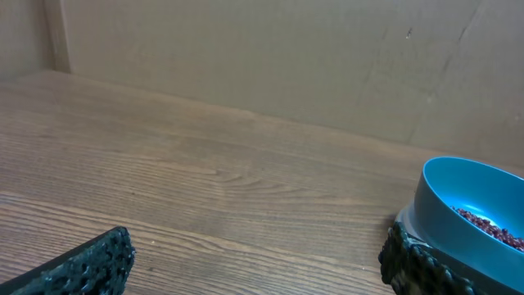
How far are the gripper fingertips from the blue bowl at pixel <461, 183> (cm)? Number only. 37.3
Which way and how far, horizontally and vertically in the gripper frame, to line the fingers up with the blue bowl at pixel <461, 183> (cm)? 26.8 right, then 12.6 down
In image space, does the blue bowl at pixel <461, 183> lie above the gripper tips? yes
